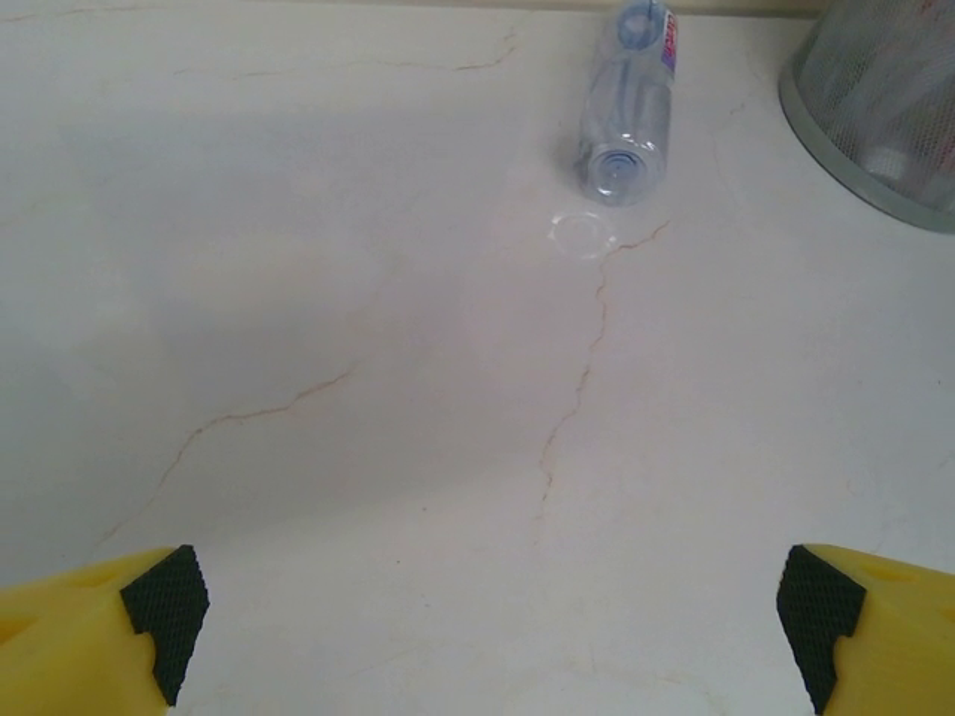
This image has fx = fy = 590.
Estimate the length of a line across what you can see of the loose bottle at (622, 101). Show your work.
Physical size ~ 5.4 cm
Edges: (586, 98), (670, 106)
Size in the image = sqrt((670 - 586)**2 + (106 - 98)**2) = 84 px
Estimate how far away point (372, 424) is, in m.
0.268
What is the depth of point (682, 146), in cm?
41.8
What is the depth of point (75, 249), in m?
0.273
